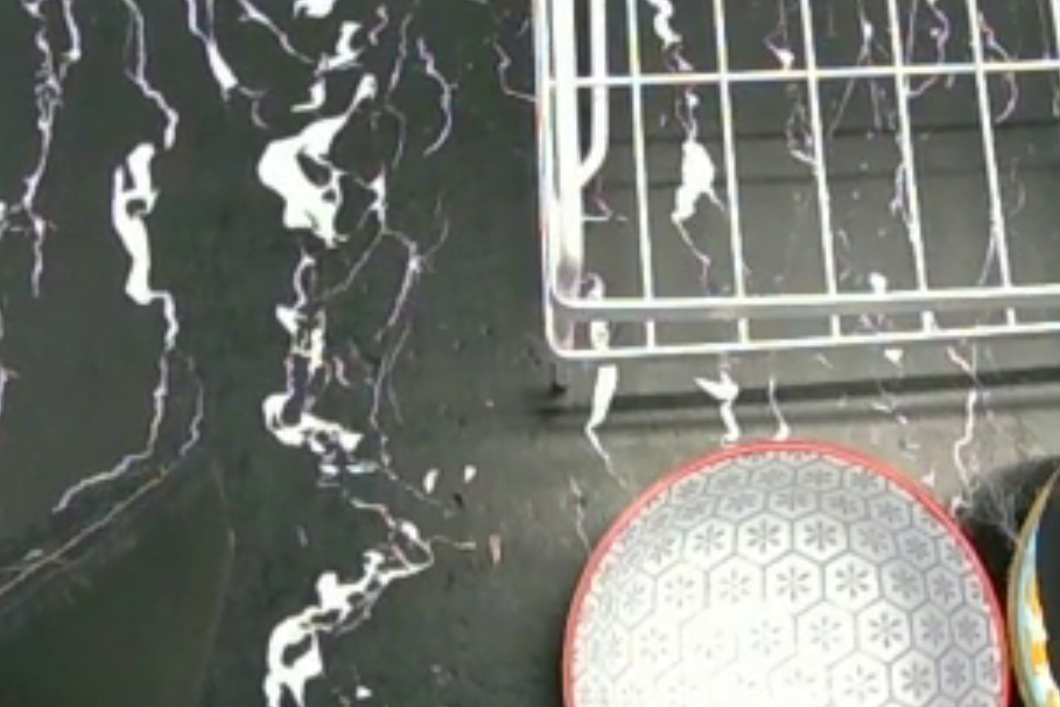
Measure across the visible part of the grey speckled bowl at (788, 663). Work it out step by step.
True size ≈ 11.7 cm
Opposite edges: (564, 673), (1009, 673)
Size in the image = 1009 - 564 = 445 px
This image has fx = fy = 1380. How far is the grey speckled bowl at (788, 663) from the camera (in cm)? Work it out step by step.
Distance from the camera = focal length · true size / size in the image = 1380 · 11.7 / 445 = 36.3 cm
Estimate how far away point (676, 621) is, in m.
0.38
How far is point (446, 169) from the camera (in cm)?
44.1
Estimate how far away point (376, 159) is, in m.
0.44
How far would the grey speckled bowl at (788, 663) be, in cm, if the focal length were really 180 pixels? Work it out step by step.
Distance from the camera = focal length · true size / size in the image = 180 · 11.7 / 445 = 4.7 cm
